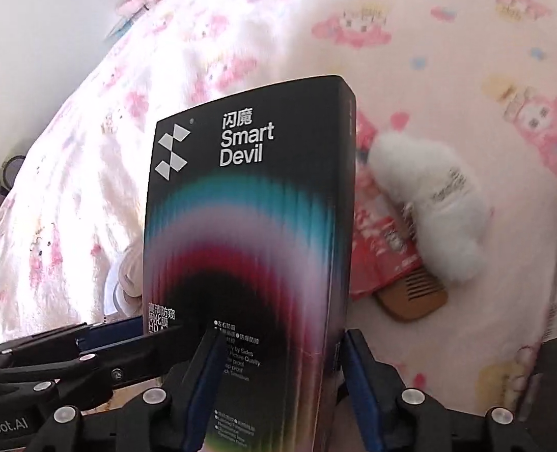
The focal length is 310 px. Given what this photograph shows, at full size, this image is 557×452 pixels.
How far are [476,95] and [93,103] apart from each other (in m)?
0.530

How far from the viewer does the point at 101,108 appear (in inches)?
16.16

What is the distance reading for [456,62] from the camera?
0.721 ft

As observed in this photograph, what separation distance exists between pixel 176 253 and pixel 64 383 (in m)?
0.073

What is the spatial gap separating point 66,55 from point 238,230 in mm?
2020

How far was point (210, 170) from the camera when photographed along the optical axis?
12.5 centimetres

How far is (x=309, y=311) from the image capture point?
4.02 inches

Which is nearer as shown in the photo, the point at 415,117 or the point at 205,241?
the point at 205,241

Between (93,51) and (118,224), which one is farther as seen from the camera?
(93,51)

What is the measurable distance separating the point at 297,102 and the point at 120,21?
2077 mm

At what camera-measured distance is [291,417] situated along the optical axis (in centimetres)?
10.1

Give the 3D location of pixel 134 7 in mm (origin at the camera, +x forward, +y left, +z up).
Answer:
(1375, 837, 1311)

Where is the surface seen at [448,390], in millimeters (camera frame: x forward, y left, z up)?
(139, -95, -89)

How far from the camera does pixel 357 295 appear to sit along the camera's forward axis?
0.165 meters

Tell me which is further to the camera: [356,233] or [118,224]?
[118,224]

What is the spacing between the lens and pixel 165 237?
0.448 feet

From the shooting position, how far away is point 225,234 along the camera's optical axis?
4.66 inches

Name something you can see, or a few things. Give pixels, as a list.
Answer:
- pink blanket [465, 9]
